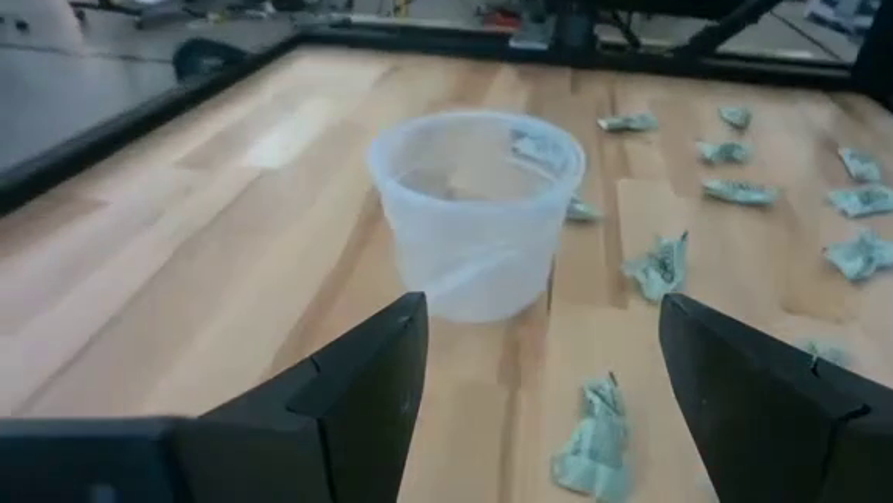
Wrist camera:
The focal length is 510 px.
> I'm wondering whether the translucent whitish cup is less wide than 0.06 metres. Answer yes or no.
no
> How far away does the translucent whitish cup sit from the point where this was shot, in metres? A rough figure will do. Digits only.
0.30
